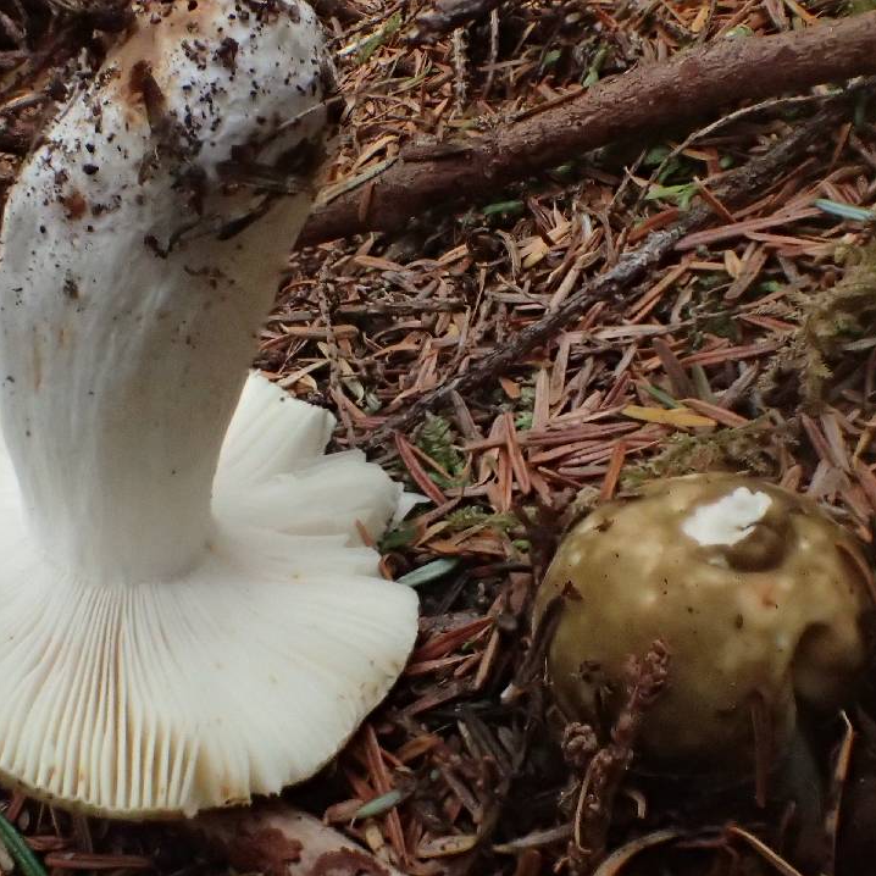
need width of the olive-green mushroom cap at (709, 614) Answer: About 3.8 cm.
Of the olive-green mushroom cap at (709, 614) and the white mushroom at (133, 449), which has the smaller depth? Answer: The olive-green mushroom cap.
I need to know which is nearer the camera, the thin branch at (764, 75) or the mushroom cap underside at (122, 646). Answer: The mushroom cap underside.
